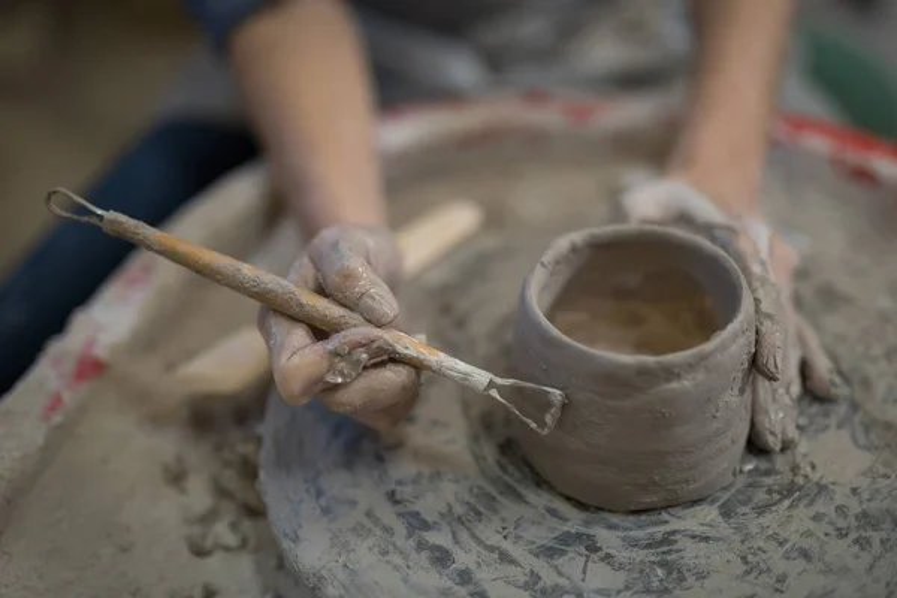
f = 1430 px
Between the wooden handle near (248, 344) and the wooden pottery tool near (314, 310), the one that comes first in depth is the wooden pottery tool.
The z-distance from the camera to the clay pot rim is 52.6 cm.
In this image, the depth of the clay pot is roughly 47.1 cm.
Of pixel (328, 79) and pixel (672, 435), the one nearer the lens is pixel (672, 435).
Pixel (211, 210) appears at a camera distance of 67.0 cm.
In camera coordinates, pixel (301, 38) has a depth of 65.2 cm.
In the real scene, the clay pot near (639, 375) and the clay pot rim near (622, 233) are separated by 7.4 cm, point to point.
